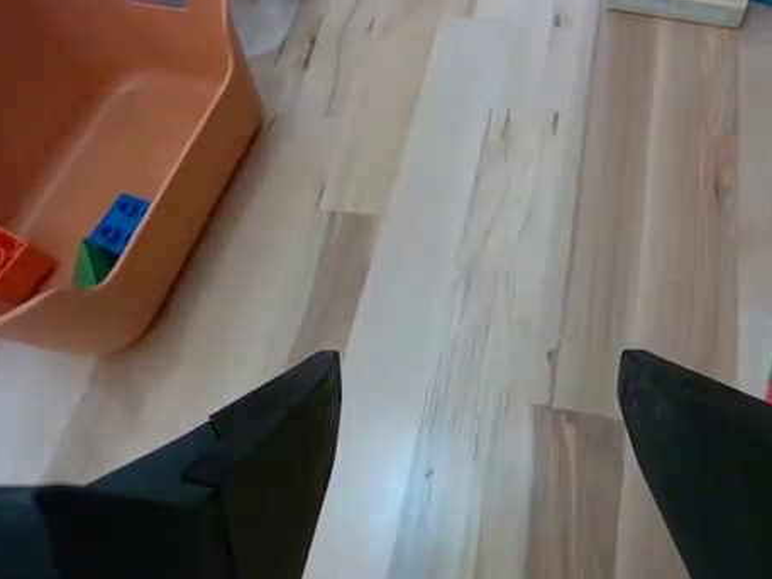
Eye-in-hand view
Looking down the gripper's axis, how far ahead of the tips is the blue block seen at <115, 227>, in cm? Leave out the unit.
=> 18.0
How far off is the orange block seen at <4, 266> from whoever took this picture, in cm? Leave out the unit.
=> 29.0
left or right to line up w/ the orange block seen at <4, 266>?
=> left
